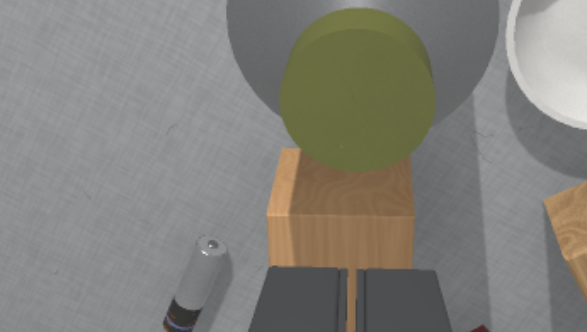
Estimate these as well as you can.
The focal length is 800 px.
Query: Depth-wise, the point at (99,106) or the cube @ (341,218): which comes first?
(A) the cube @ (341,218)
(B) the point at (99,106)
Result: A
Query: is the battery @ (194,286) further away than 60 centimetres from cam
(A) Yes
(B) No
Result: B
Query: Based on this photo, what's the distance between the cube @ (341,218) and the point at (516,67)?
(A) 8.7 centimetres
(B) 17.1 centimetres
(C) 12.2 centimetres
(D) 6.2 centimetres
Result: A
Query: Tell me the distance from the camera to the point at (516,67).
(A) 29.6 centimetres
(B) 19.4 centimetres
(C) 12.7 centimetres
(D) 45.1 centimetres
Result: A
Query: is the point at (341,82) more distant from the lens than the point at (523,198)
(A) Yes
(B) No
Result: B
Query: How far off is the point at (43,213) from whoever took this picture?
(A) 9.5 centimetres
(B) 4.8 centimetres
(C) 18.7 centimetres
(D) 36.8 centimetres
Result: D
